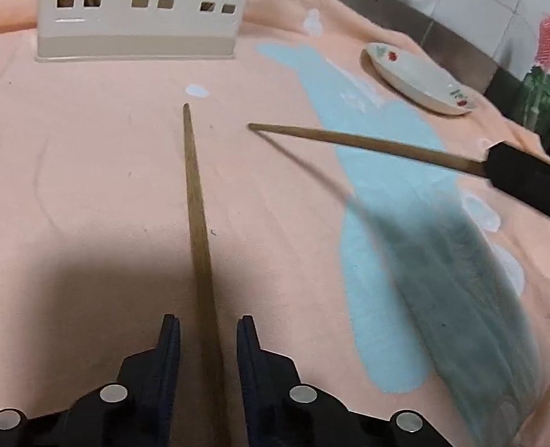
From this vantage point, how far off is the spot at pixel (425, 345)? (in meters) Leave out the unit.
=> 0.163
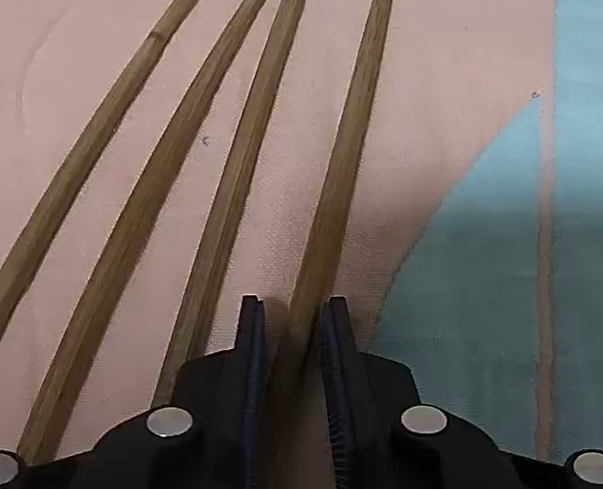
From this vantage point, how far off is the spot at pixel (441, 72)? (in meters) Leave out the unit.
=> 0.167
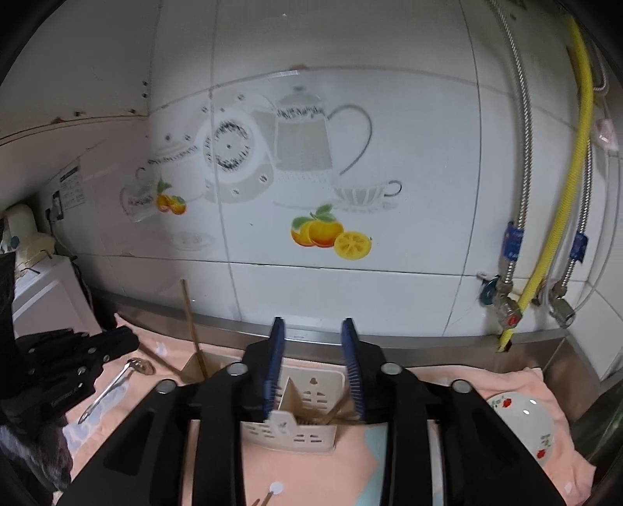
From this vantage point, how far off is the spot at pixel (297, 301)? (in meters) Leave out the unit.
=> 0.345
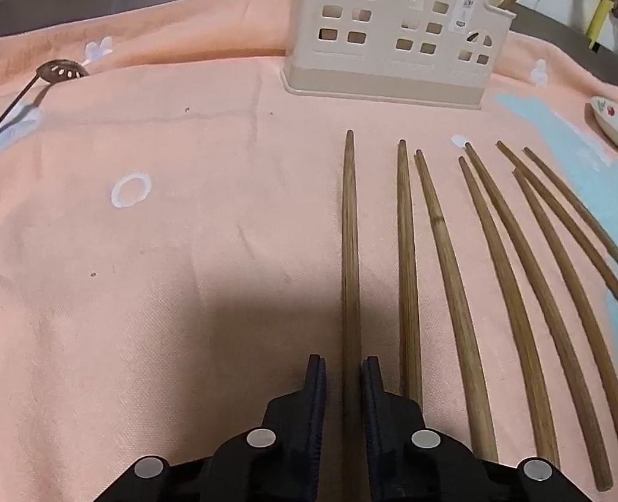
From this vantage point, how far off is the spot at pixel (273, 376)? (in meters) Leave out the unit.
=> 0.122
